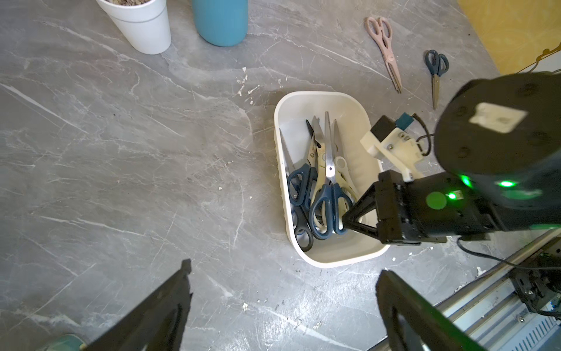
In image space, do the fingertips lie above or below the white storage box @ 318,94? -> The fingertips appear below the white storage box @ 318,94 in the frame.
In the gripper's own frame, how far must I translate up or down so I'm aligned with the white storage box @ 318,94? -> The gripper should go 4.6 cm up.
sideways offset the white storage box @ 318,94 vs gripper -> Probably 6.0 cm right.
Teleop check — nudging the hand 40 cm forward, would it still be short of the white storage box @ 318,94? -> No.
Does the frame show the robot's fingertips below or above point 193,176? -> In the frame, the robot's fingertips are below point 193,176.
